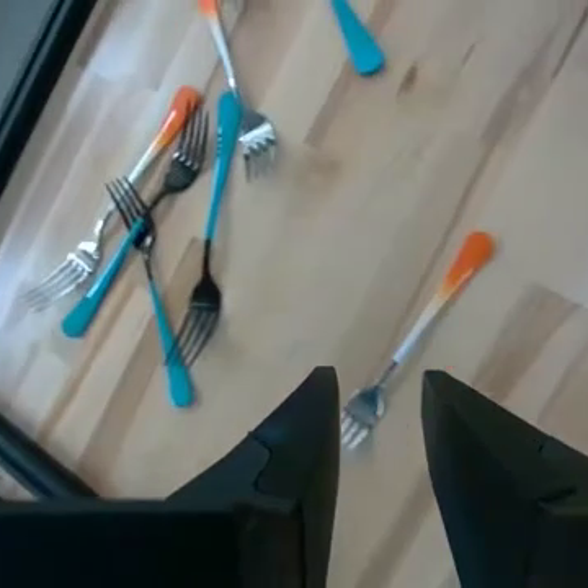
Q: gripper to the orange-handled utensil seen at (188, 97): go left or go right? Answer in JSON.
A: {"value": "left"}
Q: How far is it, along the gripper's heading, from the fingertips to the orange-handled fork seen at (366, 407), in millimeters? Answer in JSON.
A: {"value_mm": 199}
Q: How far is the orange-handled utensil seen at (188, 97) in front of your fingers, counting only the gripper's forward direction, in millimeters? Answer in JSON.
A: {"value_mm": 326}
